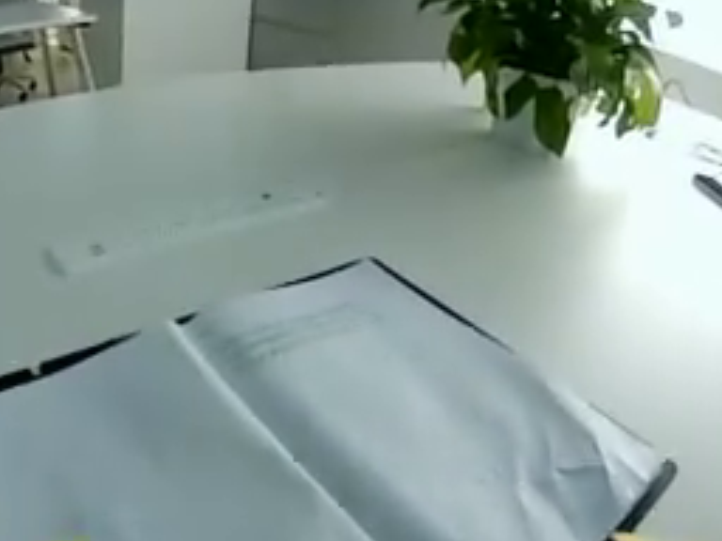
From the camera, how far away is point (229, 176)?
0.678 m

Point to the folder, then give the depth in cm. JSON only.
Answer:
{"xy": [283, 505], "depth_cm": 29.0}

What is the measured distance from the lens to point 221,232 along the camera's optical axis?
55.5 cm

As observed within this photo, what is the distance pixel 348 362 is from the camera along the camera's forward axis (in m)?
0.398

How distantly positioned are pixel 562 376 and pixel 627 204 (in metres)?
0.446

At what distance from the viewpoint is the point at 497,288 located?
525mm

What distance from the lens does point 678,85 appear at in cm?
202.8

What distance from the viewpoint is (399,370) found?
39.6cm

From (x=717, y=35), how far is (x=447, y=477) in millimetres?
2354

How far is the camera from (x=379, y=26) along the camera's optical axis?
9.972 feet

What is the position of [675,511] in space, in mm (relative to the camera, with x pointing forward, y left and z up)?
(313, -198, -150)

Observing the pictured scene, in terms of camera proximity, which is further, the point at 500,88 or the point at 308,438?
the point at 500,88

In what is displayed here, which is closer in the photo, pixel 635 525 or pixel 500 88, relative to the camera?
pixel 635 525

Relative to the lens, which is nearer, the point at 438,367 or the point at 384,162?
the point at 438,367

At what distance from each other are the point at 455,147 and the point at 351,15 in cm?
259.7

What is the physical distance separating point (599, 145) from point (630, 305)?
59.1 cm

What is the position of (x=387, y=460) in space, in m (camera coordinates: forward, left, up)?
(0.324, -0.015, -0.107)

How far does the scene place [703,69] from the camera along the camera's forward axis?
1947 mm
